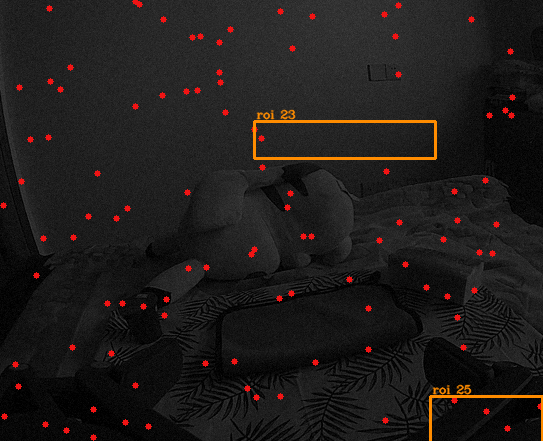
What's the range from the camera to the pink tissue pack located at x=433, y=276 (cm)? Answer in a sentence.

From where the picture was taken, the pink tissue pack located at x=433, y=276 is about 57.4 centimetres away.

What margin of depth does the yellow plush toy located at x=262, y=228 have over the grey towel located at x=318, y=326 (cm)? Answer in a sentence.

Subtracting the depth of the grey towel located at x=318, y=326 from that of the yellow plush toy located at x=262, y=228 gives 23.4 centimetres.

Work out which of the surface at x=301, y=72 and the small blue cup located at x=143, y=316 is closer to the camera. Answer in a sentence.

From the camera's viewpoint, the closer of the surface at x=301, y=72 and the small blue cup located at x=143, y=316 is the small blue cup located at x=143, y=316.

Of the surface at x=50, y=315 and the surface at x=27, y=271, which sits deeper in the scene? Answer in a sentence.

Of the surface at x=50, y=315 and the surface at x=27, y=271, the one sitting further away is the surface at x=27, y=271.

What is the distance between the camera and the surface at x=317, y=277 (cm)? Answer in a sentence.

From the viewpoint of this photo, the surface at x=317, y=277 is 75.4 centimetres away.

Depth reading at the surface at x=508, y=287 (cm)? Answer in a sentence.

The depth of the surface at x=508, y=287 is 59.7 centimetres.

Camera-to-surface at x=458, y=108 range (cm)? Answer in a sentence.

Along the camera's viewing axis, the surface at x=458, y=108 is 177.0 centimetres out.

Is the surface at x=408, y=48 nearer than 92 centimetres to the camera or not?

nope

